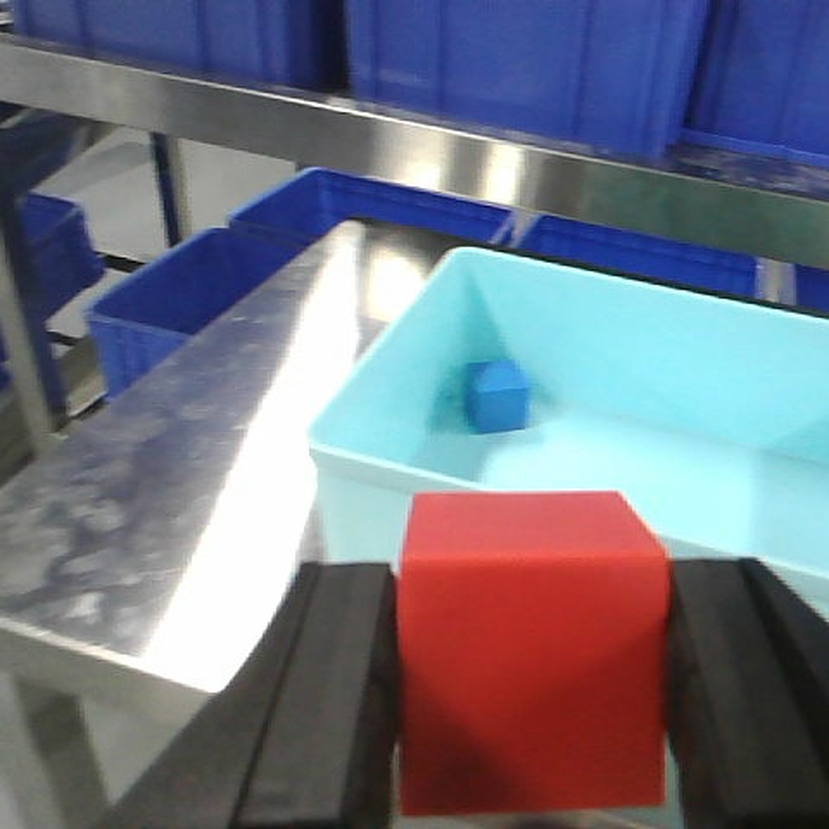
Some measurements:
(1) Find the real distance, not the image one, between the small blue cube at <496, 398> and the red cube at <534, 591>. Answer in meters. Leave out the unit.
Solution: 0.433
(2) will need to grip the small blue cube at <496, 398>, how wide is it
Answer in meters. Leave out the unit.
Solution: 0.041
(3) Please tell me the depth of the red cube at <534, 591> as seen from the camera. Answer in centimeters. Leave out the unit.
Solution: 10.5
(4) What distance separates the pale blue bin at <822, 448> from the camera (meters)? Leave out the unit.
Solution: 0.559
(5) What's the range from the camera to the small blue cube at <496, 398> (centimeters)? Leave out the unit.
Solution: 53.7
